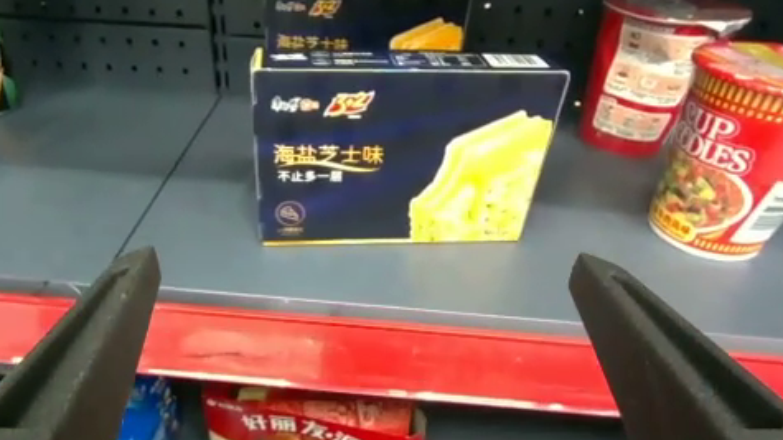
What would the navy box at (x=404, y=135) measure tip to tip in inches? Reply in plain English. 6.3in end to end.
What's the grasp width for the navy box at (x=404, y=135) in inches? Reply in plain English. My estimate is 4.2in.
